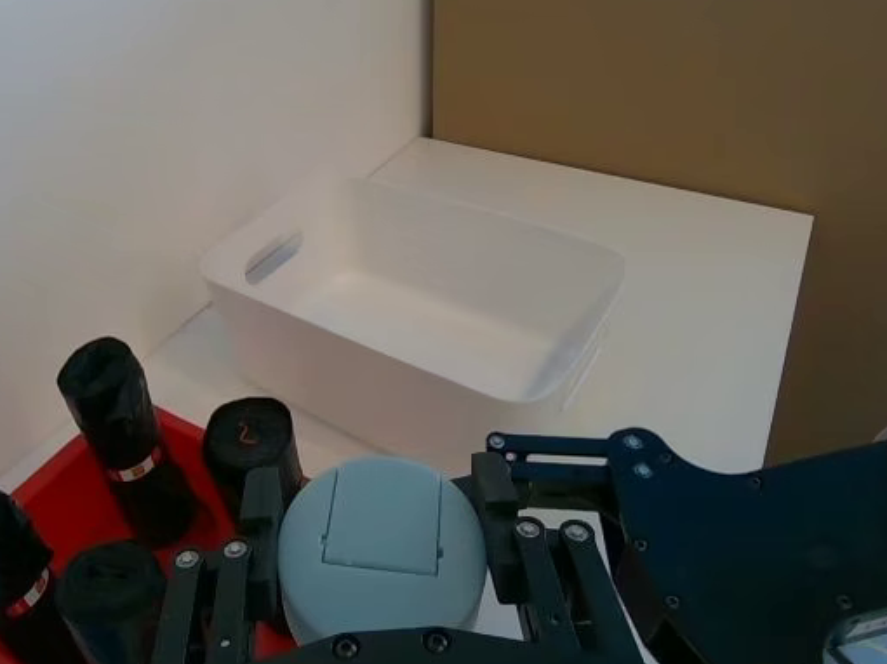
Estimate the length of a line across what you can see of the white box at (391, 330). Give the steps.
Actual span: about 21.8 cm
Edge pixels: (357, 436), (436, 197)
Apparent span = sqrt((436 - 357)^2 + (436 - 197)^2) = 252 px
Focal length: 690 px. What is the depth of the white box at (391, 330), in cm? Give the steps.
Depth = focal length * actual span / apparent span = 690 * 21.8 / 252 = 59.7 cm
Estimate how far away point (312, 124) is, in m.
0.77
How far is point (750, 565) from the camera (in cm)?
17.9
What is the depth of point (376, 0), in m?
0.81
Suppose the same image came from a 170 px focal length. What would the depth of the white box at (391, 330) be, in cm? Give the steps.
Depth = focal length * actual span / apparent span = 170 * 21.8 / 252 = 14.7 cm
